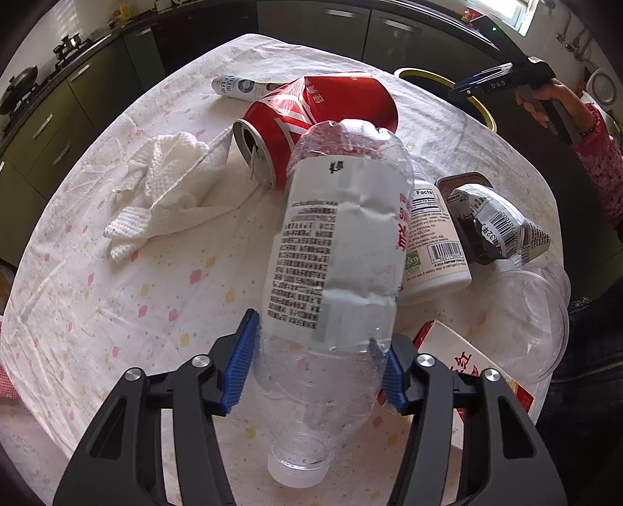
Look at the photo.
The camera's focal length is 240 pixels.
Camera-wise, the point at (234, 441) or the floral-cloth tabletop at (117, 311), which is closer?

I'd say the point at (234, 441).

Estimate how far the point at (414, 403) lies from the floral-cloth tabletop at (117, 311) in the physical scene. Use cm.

Roughly 18.5 centimeters.

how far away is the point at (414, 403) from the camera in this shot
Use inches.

I'd say 2.4 inches.

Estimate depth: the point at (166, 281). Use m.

I'd say 0.140 meters.

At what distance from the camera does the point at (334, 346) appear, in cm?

The camera is 7.5 centimeters from the point at (334, 346).

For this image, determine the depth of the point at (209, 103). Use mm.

It's about 211 millimeters away.

